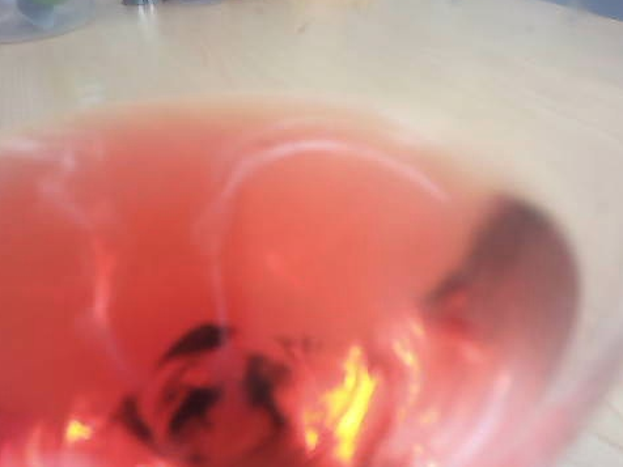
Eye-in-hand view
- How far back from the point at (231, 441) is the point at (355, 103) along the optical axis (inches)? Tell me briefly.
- The point at (355, 103) is 9.9 in farther back.
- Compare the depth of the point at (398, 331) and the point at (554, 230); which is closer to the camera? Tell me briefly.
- The point at (398, 331), by the look of it.
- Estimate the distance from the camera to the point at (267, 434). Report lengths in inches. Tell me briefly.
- I'd say 7.9 in.
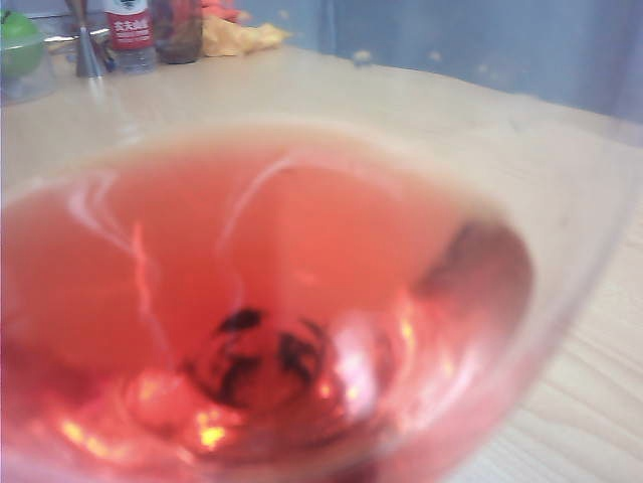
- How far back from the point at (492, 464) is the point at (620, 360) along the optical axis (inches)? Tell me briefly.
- The point at (620, 360) is 2.1 in farther back.
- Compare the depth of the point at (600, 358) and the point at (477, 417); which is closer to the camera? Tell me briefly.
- The point at (477, 417), by the look of it.
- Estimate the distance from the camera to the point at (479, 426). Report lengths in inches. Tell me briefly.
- I'd say 7.8 in.
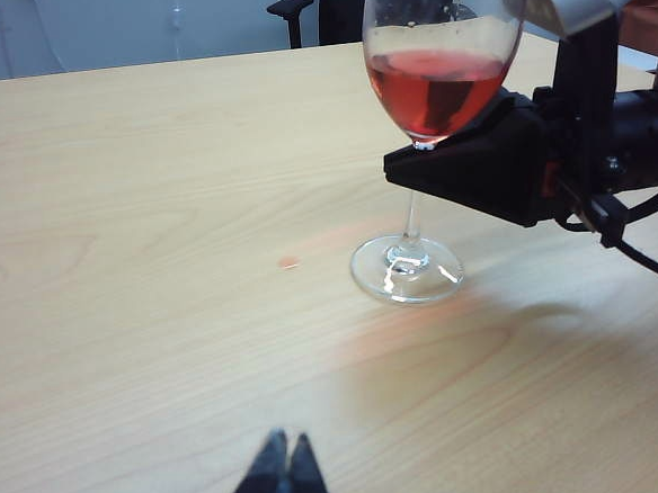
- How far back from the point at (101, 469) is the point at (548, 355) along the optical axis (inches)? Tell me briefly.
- The point at (548, 355) is 2.4 in farther back.
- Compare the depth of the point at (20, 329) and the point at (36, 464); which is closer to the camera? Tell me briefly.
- The point at (36, 464), by the look of it.
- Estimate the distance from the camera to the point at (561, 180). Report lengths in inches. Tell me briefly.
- I'd say 10.5 in.
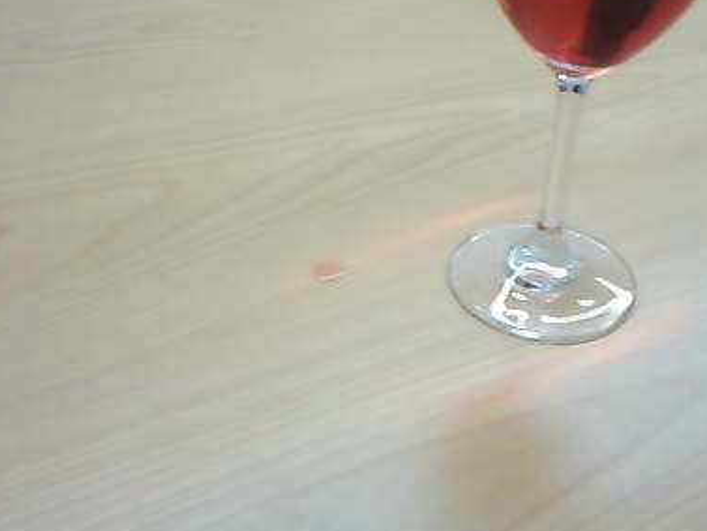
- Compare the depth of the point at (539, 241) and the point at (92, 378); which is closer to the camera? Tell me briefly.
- The point at (92, 378), by the look of it.
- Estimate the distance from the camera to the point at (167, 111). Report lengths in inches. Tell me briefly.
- I'd say 18.1 in.
